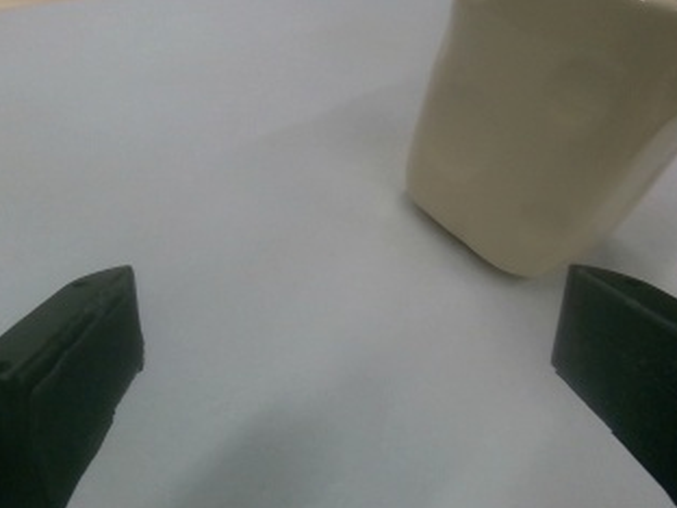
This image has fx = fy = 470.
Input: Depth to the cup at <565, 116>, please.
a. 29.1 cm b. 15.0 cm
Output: b. 15.0 cm
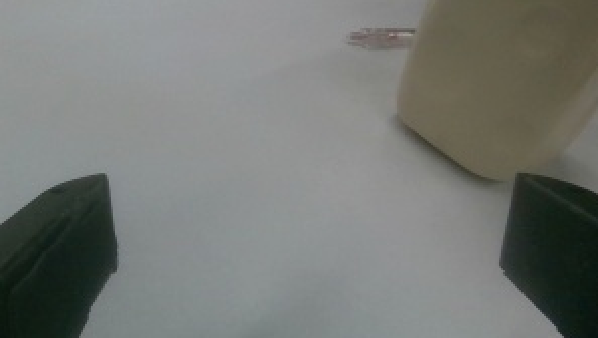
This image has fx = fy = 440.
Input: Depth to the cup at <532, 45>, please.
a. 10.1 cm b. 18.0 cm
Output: b. 18.0 cm
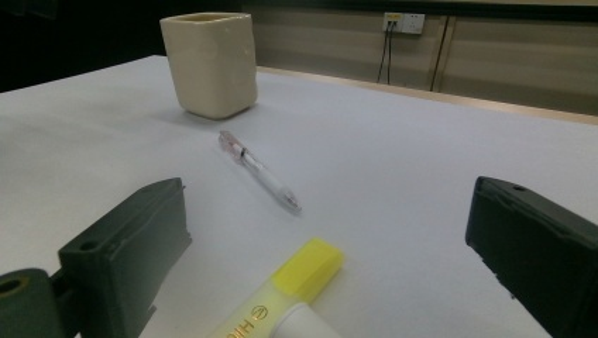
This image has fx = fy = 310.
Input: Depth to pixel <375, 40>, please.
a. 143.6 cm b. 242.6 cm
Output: a. 143.6 cm
